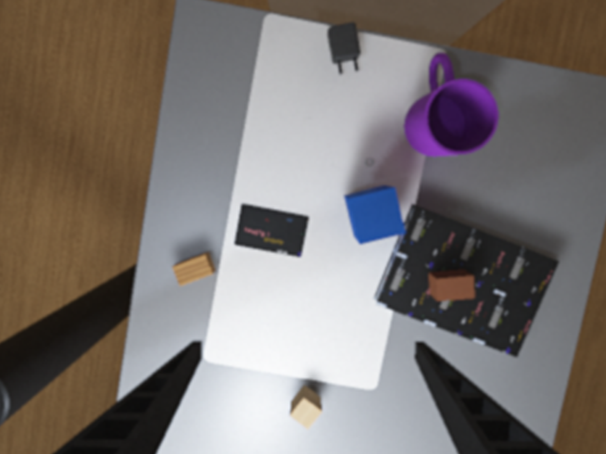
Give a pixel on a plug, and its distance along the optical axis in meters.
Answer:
(344, 44), 0.409 meters

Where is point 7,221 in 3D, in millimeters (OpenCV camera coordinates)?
(-1015, -25, 1328)

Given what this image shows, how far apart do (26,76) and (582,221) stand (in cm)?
157.7

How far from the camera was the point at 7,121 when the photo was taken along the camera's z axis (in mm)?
1273

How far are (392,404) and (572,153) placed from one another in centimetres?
39.2

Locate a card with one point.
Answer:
(271, 231)

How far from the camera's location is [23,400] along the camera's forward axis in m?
0.516

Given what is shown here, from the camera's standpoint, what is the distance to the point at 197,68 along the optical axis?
439 millimetres

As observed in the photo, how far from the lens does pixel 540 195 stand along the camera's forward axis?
0.462 metres

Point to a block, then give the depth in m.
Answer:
(374, 214), 0.413 m

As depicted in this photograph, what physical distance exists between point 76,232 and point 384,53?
1.278 metres

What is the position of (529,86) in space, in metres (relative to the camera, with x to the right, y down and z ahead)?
(0.277, -0.173, 0.440)

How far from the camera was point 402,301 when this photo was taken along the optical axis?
464mm

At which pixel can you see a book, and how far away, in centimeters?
(476, 251), 45.4 centimeters

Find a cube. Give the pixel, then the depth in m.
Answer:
[305, 406], 0.476 m

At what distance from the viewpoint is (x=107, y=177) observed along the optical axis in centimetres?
130.2

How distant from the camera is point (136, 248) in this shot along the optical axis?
1342mm

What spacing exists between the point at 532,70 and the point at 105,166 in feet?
4.211

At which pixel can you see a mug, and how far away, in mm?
[450,115], 442 mm

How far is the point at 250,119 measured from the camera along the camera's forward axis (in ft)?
1.470
